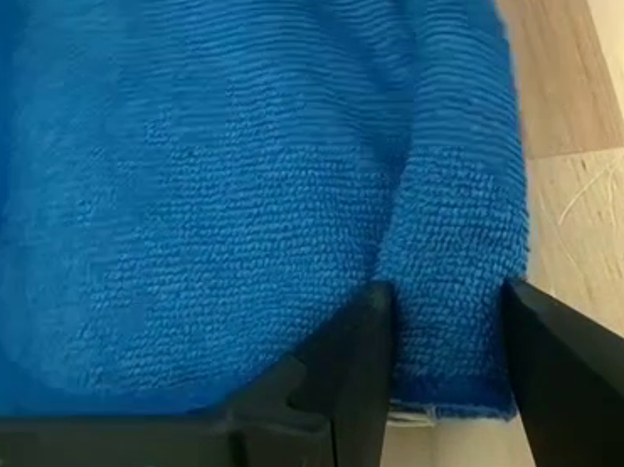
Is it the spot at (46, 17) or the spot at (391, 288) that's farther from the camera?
the spot at (46, 17)

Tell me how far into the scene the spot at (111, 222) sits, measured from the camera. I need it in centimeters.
about 11.4 cm

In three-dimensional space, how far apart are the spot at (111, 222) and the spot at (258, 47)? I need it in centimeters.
about 4.7 cm

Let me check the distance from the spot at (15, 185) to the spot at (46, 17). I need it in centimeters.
about 4.0 cm

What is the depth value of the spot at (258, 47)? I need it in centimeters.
about 11.9 cm

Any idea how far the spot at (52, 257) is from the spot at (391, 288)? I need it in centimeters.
about 6.6 cm

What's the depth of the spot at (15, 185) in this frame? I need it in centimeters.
about 11.9 cm

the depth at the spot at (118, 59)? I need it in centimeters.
about 12.5 cm

